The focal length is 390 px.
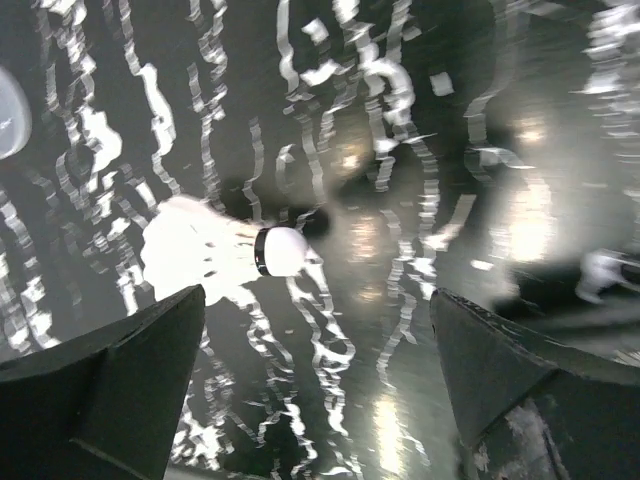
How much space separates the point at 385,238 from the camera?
0.22 m

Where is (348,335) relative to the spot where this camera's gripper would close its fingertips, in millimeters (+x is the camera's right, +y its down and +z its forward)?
(19, 40, 102)

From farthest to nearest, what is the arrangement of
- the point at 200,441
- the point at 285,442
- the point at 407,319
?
the point at 200,441
the point at 285,442
the point at 407,319

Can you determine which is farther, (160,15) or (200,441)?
(200,441)

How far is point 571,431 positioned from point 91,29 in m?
0.30

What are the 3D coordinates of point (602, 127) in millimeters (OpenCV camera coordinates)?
(125, -52, 171)

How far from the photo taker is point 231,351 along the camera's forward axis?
29.0 centimetres

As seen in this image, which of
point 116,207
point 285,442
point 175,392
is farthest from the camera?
point 285,442

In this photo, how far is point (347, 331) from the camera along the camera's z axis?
0.822 ft

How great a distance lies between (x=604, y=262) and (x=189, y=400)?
0.31 m

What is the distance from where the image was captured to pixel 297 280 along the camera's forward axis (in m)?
0.25

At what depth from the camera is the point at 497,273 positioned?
0.681 ft

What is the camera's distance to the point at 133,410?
9.3 centimetres

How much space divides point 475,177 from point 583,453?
0.15 metres

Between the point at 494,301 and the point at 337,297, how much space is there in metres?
0.09

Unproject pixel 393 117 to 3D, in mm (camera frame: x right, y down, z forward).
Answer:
(37, -64, 198)

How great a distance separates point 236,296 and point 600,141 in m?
0.22

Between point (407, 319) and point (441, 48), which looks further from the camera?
point (407, 319)

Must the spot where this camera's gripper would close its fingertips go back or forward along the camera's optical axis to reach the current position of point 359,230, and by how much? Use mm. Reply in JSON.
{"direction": "forward", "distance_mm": 76}

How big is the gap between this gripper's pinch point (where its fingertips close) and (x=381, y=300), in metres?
0.10

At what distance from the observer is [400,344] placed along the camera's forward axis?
241mm

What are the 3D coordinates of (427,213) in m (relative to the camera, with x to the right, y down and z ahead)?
(0.057, -0.016, 0.209)

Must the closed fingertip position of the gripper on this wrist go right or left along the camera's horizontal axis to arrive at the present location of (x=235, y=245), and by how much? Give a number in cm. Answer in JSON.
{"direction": "left", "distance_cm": 4.5}

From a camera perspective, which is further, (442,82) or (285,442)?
(285,442)

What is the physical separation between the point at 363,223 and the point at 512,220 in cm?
7.7

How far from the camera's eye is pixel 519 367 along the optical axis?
0.08m

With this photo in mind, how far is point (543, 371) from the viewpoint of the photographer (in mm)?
73
